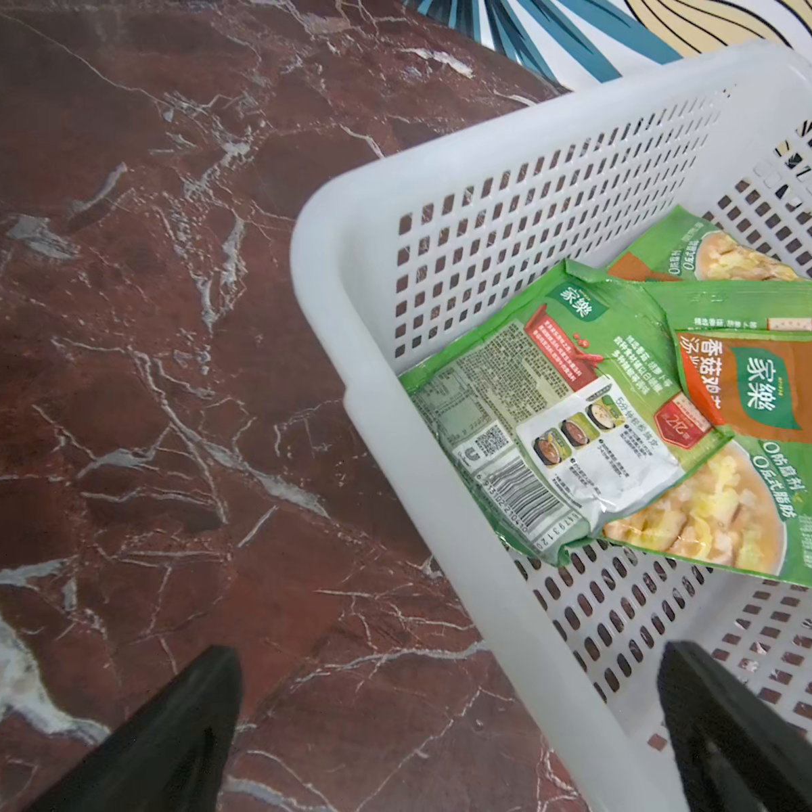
horizontal and vertical gripper correction for the white basket at pixel (336, 295):
3.3 cm to the left, 5.4 cm up
forward end effector travel left to the white basket at pixel (336, 295):
7.1 cm
